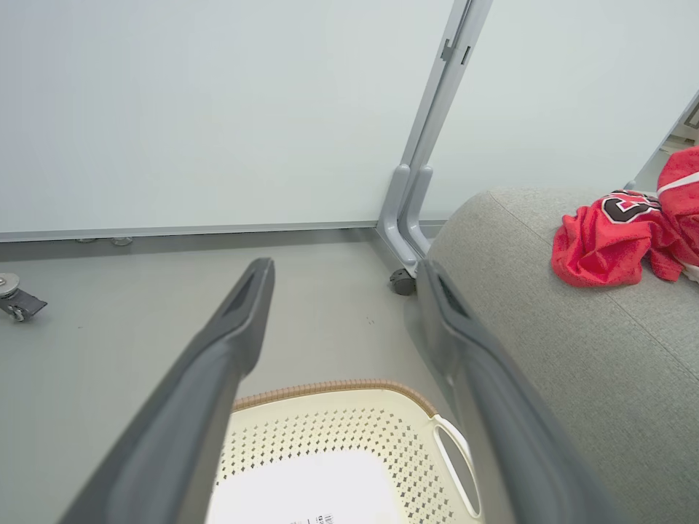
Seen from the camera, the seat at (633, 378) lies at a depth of 36.7 cm.
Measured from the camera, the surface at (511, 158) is 94.2 cm away.
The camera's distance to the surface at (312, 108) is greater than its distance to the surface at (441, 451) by 22.5 cm.
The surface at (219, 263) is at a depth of 75.2 cm.
